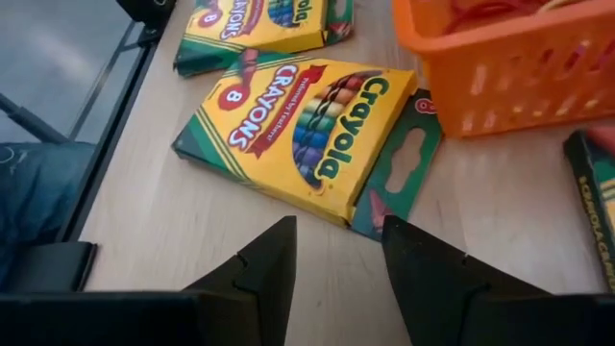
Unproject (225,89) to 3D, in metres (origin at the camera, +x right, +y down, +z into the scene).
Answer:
(-0.045, -0.046, 0.167)

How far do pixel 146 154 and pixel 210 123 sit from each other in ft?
0.162

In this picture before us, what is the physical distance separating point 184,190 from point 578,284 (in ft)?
0.511

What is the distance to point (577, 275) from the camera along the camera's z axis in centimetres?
8.8

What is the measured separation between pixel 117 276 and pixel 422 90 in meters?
0.161

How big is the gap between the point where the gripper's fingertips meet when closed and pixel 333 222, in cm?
1.0

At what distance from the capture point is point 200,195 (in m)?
0.150

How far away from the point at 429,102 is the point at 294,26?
0.089 metres

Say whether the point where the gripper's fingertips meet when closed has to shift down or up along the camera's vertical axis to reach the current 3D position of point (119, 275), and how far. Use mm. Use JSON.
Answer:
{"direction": "down", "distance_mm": 28}

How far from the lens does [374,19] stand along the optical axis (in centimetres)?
16.6

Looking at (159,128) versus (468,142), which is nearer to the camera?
(468,142)

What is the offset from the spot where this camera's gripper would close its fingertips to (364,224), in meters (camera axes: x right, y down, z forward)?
(0.010, -0.001, 0.003)

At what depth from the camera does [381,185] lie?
0.385 ft

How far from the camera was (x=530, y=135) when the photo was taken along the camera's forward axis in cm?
11.0

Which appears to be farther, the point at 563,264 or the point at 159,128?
the point at 159,128

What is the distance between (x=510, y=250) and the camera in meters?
0.096

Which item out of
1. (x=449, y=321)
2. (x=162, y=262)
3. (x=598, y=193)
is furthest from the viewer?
(x=162, y=262)

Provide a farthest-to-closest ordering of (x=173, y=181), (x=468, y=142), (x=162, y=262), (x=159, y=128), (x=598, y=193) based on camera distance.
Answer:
(x=159, y=128) → (x=173, y=181) → (x=162, y=262) → (x=468, y=142) → (x=598, y=193)

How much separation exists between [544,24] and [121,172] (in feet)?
0.642

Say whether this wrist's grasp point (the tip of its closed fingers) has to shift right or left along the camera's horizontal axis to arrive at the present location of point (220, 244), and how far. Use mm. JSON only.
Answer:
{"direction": "left", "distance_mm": 48}

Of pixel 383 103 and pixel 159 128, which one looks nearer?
pixel 383 103

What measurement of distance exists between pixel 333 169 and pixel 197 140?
0.247ft

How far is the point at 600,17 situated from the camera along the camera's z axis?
6.8cm

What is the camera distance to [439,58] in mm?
79

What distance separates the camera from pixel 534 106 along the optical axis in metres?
0.099

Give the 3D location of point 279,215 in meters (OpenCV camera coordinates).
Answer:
(-0.012, 0.017, 0.130)

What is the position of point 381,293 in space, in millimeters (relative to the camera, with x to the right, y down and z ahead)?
(24, 40, 103)
